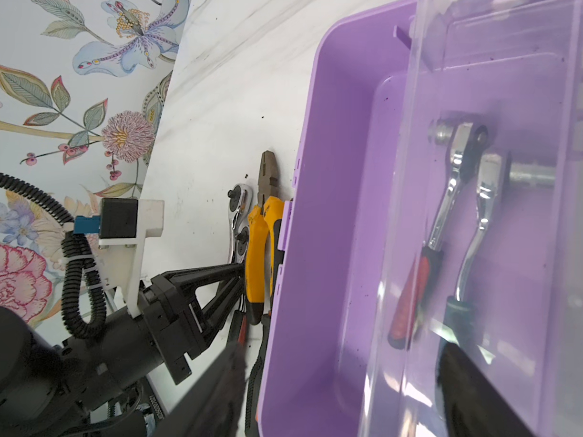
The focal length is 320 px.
Compared with the right side of the image, does the left side show more or less of the black ratchet at (480, 208)? Answer: less
To make the centring error on the red ratchet at (441, 218) worse, should the camera be rotated right or left? Answer: left
In a horizontally flipped, selfie-style version of this photo, is the red ratchet at (441, 218) on the left or right? Answer: left
